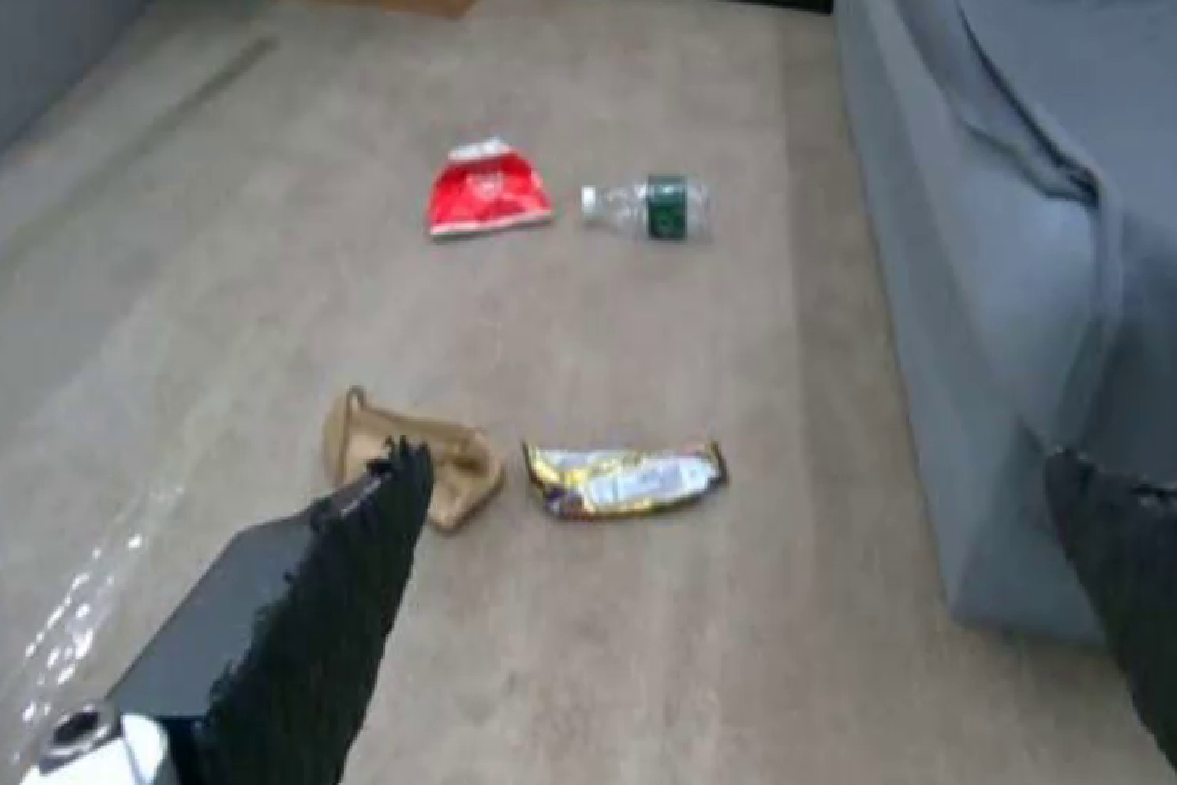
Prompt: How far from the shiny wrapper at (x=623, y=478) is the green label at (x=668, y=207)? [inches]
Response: 16.1

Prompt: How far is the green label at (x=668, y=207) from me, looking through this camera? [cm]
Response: 104.4

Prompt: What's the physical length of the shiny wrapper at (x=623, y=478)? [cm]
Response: 19.1

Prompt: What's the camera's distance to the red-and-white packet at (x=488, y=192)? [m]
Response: 1.037

